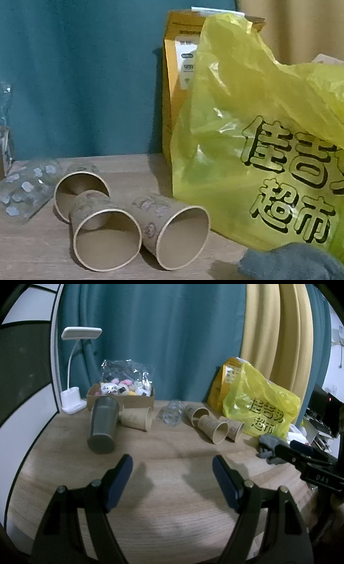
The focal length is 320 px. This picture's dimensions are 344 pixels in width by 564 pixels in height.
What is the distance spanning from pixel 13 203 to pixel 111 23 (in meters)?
0.32

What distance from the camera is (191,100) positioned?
0.40m

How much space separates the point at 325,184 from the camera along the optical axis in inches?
13.01

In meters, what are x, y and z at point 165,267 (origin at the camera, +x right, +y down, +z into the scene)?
(-0.003, 0.132, 0.323)

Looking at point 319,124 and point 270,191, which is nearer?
point 319,124

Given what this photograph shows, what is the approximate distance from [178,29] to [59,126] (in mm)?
291

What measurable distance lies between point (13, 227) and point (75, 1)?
369 millimetres

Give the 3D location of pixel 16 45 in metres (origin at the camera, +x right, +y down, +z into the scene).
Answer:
(-0.256, -0.177, 0.510)

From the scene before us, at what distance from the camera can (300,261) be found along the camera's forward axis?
26.9cm

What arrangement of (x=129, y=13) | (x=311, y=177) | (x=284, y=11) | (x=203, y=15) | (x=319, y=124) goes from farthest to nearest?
(x=284, y=11), (x=129, y=13), (x=203, y=15), (x=311, y=177), (x=319, y=124)

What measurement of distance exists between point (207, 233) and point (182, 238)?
0.03 metres

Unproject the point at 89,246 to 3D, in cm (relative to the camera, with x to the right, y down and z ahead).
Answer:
(-8.9, 11.6, 33.0)

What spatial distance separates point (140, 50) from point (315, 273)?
0.40 metres

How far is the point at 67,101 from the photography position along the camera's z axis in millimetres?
566

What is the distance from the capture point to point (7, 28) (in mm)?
493

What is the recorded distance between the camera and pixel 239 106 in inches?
14.89

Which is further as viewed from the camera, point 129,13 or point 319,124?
point 129,13

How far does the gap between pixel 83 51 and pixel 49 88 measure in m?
0.10

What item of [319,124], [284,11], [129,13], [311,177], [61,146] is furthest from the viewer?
[61,146]

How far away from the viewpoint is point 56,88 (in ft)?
1.82

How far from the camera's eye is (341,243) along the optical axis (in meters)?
0.31

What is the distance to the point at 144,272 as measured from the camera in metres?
0.32
